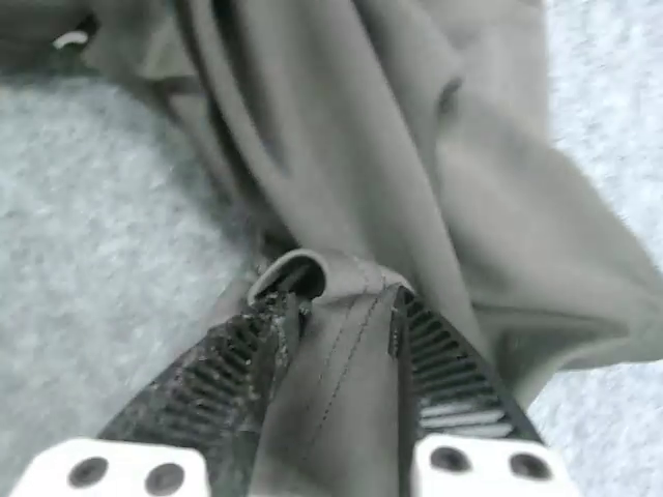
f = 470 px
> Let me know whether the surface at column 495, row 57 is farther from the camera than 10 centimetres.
Yes
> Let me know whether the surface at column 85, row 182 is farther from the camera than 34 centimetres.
No
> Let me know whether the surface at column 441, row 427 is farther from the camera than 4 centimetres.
Yes
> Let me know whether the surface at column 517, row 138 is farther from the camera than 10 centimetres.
Yes
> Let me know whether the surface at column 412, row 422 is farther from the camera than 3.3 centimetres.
Yes
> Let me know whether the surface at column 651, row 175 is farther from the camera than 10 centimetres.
Yes
